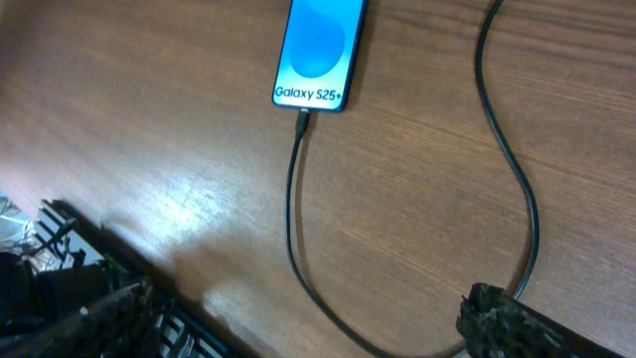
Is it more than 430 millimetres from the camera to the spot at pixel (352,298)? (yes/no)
no
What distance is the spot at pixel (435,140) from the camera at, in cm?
24 centimetres
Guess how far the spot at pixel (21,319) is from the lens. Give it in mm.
258 millimetres
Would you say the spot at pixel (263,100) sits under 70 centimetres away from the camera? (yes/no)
yes
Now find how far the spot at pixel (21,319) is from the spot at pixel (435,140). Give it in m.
0.36 metres
